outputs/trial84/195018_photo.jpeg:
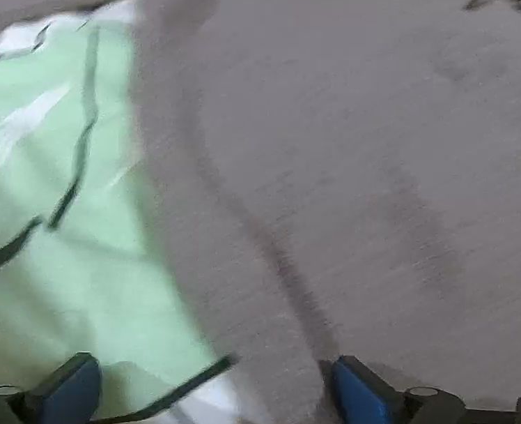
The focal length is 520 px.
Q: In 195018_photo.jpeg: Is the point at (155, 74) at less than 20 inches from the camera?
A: yes
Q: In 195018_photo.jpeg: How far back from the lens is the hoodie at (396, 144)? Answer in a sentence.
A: The hoodie at (396, 144) lies at roughly 8.7 inches from the camera.
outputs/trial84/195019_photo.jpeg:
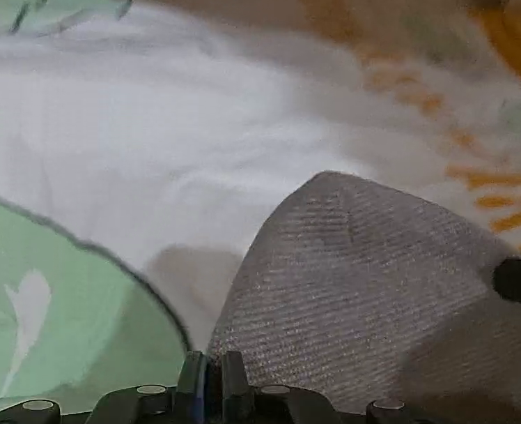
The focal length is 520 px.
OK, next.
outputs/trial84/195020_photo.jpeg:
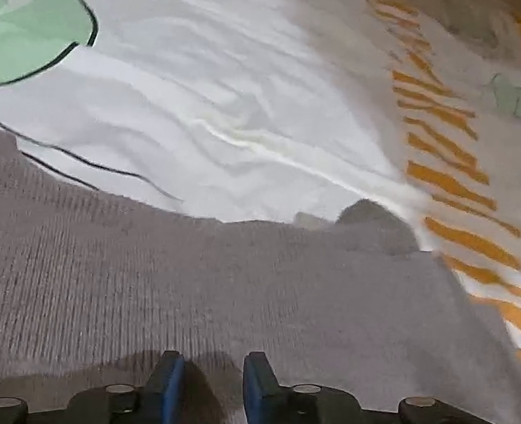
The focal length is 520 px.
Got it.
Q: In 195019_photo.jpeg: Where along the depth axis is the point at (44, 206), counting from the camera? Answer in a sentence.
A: The point at (44, 206) sits 10.7 inches from the camera.
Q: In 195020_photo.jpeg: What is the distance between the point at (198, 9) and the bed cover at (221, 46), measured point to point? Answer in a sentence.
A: From the point at (198, 9) to the bed cover at (221, 46) it is 2.4 inches.
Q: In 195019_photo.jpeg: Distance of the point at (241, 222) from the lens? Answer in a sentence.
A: The point at (241, 222) lies at roughly 11.9 inches from the camera.
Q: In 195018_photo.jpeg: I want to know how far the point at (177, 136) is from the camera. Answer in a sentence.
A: The camera depth at the point at (177, 136) is 8.3 inches.
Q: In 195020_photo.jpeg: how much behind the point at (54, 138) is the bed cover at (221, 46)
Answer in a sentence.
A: Compared with the point at (54, 138), the bed cover at (221, 46) is farther from the lens by 5.7 inches.
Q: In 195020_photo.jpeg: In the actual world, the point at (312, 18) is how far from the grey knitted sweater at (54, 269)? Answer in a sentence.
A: The distance separating the point at (312, 18) and the grey knitted sweater at (54, 269) is roughly 17.0 inches.
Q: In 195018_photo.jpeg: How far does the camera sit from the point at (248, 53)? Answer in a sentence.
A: The point at (248, 53) is at a depth of 10.3 inches.
